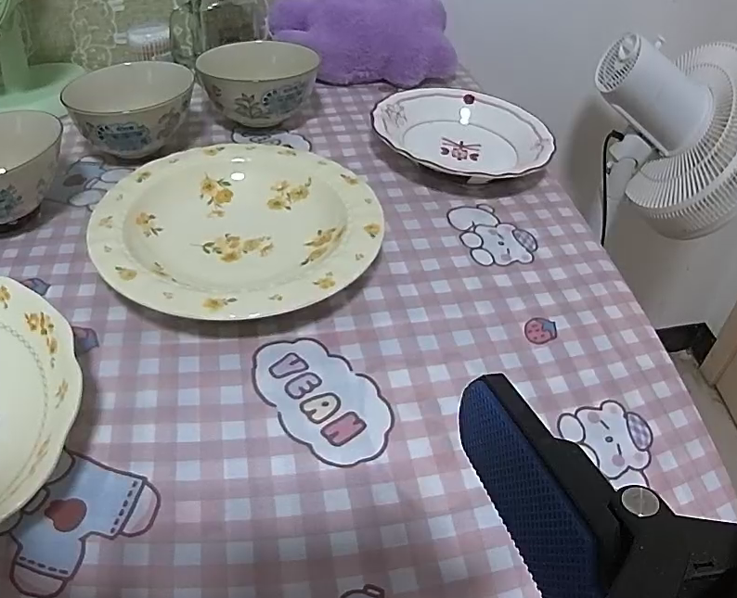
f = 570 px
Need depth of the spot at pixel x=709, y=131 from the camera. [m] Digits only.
0.629
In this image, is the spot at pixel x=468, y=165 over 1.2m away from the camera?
No
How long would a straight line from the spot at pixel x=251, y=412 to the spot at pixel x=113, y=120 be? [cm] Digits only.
27.6
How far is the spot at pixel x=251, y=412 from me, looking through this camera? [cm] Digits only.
30.6
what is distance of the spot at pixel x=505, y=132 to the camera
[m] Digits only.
0.555
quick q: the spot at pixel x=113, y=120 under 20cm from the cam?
No
